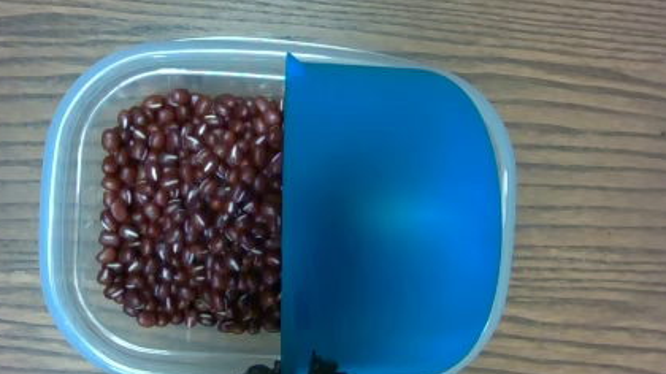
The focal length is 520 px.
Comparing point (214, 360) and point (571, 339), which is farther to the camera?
point (571, 339)

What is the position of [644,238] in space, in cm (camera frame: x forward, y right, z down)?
(27.5, 16.1, 2.7)

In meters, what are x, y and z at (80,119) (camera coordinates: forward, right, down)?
(0.162, -0.082, -0.022)

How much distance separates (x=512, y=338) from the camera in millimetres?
264

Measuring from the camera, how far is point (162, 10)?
0.23m

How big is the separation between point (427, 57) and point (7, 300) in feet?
0.75

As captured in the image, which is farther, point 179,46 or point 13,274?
point 13,274

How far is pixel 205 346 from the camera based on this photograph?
0.639 feet

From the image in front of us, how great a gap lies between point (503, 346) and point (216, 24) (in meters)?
0.21

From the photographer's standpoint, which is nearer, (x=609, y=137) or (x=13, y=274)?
(x=13, y=274)

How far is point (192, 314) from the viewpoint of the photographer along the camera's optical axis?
0.19m

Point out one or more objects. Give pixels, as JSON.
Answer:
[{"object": "clear plastic tub", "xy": [61, 194]}, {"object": "smooth blue scoop", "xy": [394, 225]}]

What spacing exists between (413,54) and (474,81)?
34 millimetres

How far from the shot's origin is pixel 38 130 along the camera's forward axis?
0.23 meters

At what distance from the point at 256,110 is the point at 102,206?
0.224ft

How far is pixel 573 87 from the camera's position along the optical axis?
10.51 inches

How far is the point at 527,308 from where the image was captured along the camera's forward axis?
0.27m

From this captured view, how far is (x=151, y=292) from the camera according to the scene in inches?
7.47
